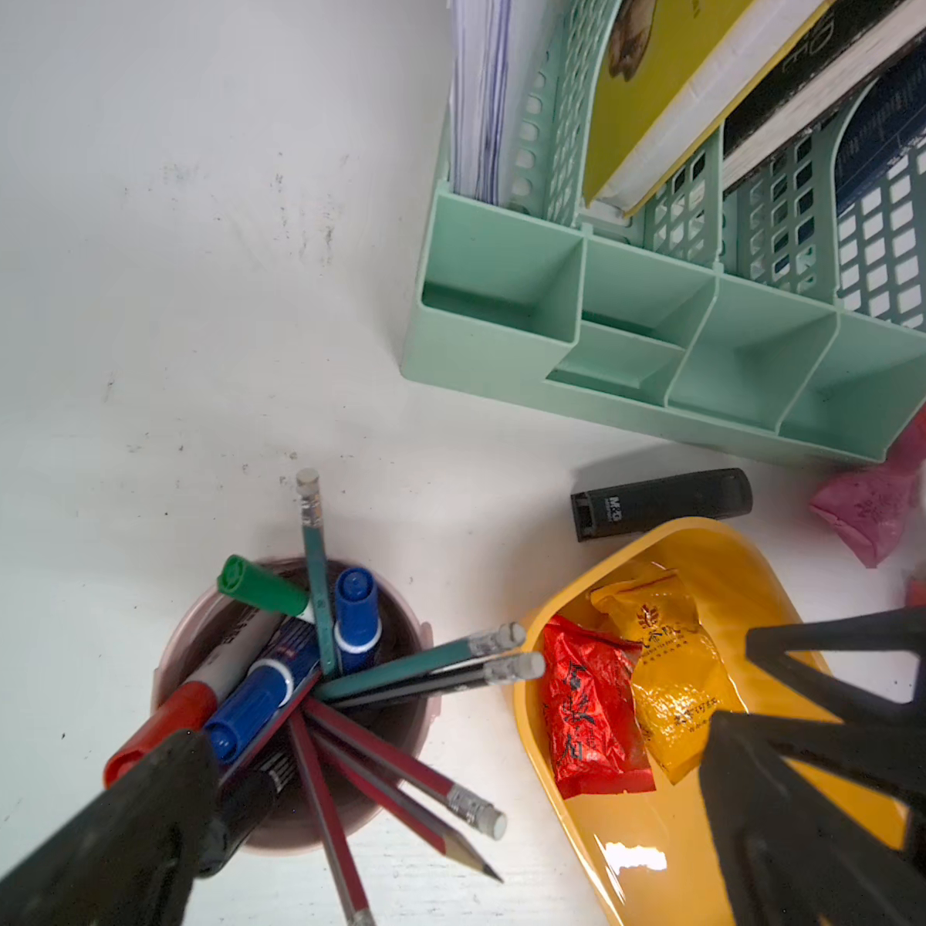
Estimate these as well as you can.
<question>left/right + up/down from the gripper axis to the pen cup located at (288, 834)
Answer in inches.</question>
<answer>Move the gripper 2.3in left and 3.9in down.</answer>
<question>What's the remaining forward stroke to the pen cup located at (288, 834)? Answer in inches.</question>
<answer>1.6in.</answer>
